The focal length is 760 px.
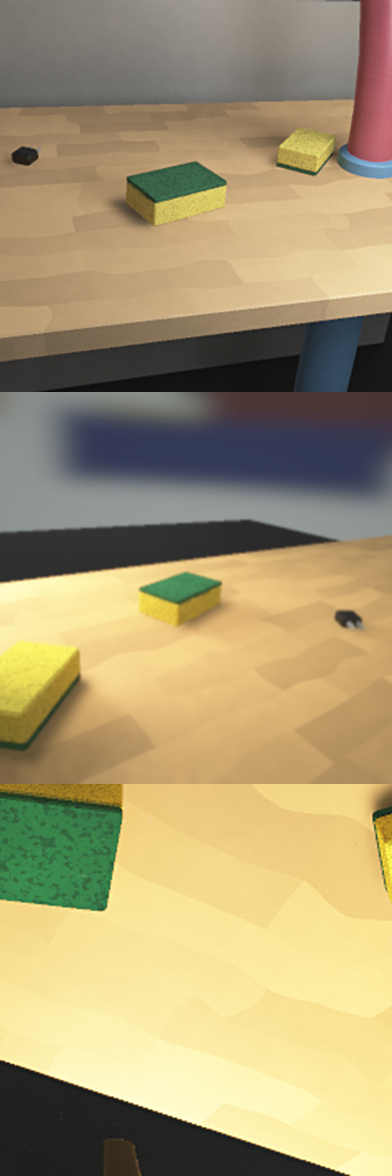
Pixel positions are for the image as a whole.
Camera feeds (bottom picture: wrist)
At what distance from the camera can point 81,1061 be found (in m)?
0.57

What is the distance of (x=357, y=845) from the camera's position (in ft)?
1.49

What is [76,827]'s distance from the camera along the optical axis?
0.39 meters

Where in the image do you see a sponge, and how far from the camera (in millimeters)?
(20,832), 385 millimeters

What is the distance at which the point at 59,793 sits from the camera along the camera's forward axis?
383 millimetres

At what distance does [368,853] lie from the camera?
1.501ft

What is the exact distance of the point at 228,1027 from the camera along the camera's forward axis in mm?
558

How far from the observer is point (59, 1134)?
1.97m

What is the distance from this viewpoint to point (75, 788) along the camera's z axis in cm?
39.0
